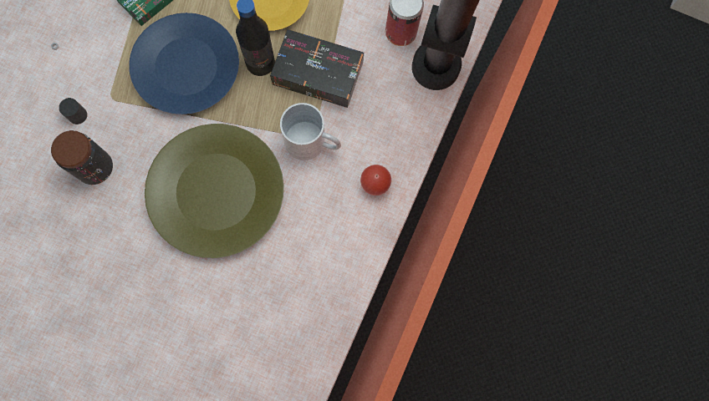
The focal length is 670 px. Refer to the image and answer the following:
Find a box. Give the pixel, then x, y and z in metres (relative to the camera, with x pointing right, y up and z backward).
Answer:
(317, 68), at (-0.073, 0.261, -1.316)

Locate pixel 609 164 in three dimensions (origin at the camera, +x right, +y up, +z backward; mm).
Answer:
(794, 111, -2086)

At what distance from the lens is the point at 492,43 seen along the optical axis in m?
2.166

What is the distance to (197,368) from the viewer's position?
4.038 ft

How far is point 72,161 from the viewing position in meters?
1.181

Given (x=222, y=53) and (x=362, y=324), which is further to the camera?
(x=362, y=324)

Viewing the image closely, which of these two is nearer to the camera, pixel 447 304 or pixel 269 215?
pixel 269 215

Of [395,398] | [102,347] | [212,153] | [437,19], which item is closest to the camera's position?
[437,19]

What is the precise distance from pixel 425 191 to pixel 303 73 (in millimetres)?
834

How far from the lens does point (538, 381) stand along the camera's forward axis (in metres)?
1.934

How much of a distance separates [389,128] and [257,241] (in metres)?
0.346

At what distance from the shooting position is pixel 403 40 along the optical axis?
1.354 metres

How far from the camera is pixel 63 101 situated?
4.231 ft

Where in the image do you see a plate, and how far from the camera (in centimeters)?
[214,190], 130.2 centimeters

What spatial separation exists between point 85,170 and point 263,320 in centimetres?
42.5

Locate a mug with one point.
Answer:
[305, 130]

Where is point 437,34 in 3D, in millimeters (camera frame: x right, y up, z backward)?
(147, 293, -1179)

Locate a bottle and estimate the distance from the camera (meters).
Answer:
[254,39], 1.214 meters

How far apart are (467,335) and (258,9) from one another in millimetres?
1111

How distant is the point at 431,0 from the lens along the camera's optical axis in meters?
1.409

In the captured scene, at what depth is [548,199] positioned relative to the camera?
205.6 centimetres
